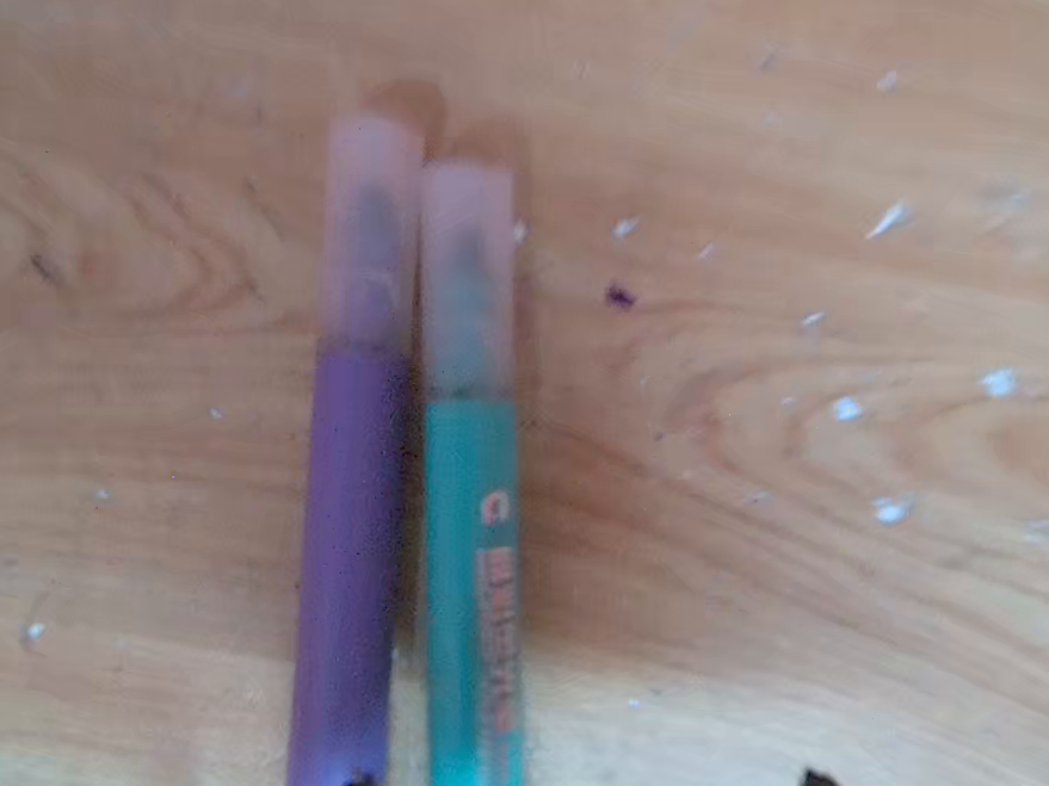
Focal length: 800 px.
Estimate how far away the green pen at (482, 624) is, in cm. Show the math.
Real span ≈ 1.4 cm
Opposite edges: (429, 625), (518, 624)
Span in pixels = √((518 - 429)² + (625 - 624)²) = 89 px
Depth = focal length × real span / span in pixels = 800 × 1.4 / 89 = 12.6 cm
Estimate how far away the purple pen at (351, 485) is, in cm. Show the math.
Real span ≈ 1.5 cm
Opposite edges: (308, 482), (402, 489)
Span in pixels = √((402 - 308)² + (489 - 482)²) = 94 px
Depth = focal length × real span / span in pixels = 800 × 1.5 / 94 = 12.8 cm
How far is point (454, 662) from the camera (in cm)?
12.6
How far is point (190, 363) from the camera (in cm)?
14.0
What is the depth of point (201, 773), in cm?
13.7
